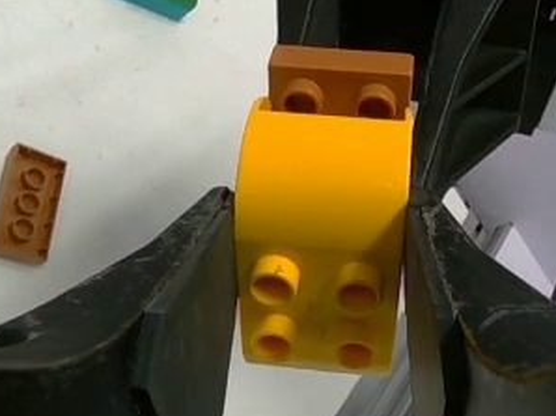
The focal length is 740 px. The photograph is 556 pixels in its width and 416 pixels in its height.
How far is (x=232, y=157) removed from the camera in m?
0.57

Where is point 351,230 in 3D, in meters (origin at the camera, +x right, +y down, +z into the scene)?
(0.014, 0.004, 0.135)

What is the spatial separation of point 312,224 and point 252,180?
0.045 feet

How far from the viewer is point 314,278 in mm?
142

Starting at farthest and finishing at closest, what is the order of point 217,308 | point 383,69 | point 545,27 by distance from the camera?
point 545,27
point 383,69
point 217,308

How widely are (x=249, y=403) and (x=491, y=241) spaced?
16.85 inches

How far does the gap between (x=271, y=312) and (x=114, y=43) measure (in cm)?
41.3

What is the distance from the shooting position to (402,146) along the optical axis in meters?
0.14

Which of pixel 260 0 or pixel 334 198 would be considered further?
pixel 260 0

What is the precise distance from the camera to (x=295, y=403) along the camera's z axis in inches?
20.89

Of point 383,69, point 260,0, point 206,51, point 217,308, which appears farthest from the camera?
point 260,0

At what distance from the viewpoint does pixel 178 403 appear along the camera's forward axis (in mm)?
95

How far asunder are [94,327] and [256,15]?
59.3 cm

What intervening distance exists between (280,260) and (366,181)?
0.071 ft

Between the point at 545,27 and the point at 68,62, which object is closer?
the point at 545,27

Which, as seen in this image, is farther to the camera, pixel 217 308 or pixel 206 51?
pixel 206 51

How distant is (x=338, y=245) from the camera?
0.14 m

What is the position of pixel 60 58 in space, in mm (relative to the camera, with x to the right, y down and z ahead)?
(-142, -98, 486)

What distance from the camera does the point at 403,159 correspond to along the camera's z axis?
0.442 ft

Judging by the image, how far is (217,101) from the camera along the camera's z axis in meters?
0.57

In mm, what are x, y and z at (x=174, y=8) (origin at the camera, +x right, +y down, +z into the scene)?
(-79, -152, 555)

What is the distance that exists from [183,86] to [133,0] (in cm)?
7.3

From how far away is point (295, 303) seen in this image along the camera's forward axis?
0.15m
